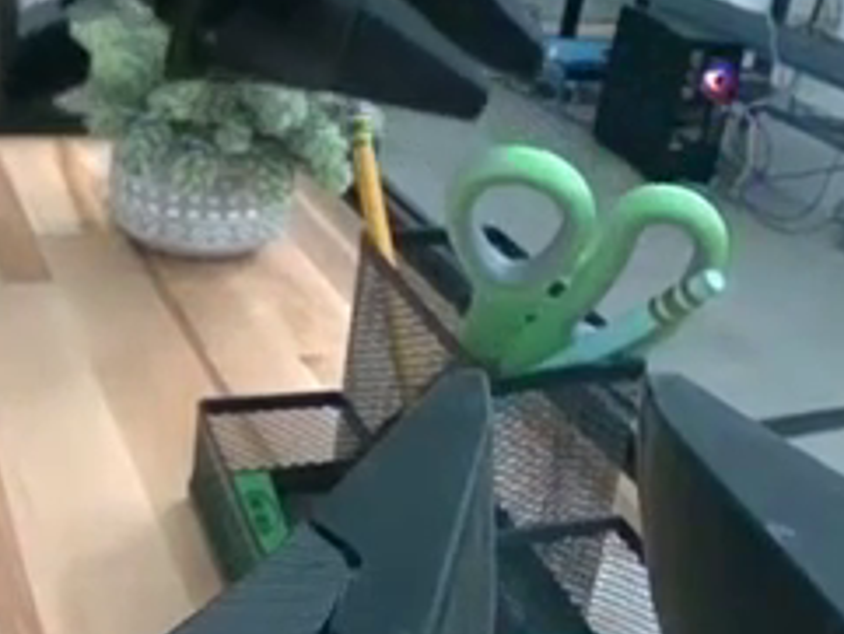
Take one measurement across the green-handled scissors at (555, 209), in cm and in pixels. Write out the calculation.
True span ≈ 4.7 cm
Endpoints: (524, 149), (601, 298)
Apparent span = √((601 - 524)² + (298 - 149)²) = 168 px
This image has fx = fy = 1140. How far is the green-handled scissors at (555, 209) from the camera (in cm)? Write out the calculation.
Distance from the camera = focal length × true span / apparent span = 1140 × 4.7 / 168 = 31.9 cm
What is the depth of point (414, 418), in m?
0.093
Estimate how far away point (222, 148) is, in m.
0.515
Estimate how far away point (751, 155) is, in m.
3.599
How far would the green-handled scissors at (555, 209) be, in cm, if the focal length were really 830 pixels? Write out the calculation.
Distance from the camera = focal length × true span / apparent span = 830 × 4.7 / 168 = 23.2 cm
